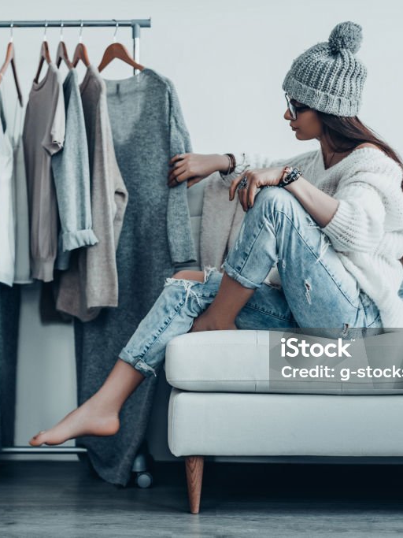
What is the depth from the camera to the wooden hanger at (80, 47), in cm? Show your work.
Edges: (80, 21), (85, 66)
True size parallel to the image plane ≈ 13.7 cm
Size in pixels = √((85 - 80)² + (66 - 21)²) = 45 px
Focal length ≈ 660 px
Depth = focal length × true size / size in pixels = 660 × 13.7 / 45 = 200.9 cm
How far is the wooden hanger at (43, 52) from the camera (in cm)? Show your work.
Edges: (47, 21), (37, 83)
True size parallel to the image plane ≈ 18.9 cm
Size in pixels = √((47 - 37)² + (83 - 21)²) = 63 px
Depth = focal length × true size / size in pixels = 660 × 18.9 / 63 = 198.0 cm
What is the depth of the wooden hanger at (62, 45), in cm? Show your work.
Edges: (60, 23), (69, 69)
True size parallel to the image plane ≈ 14.4 cm
Size in pixels = √((69 - 60)² + (69 - 23)²) = 47 px
Depth = focal length × true size / size in pixels = 660 × 14.4 / 47 = 202.2 cm
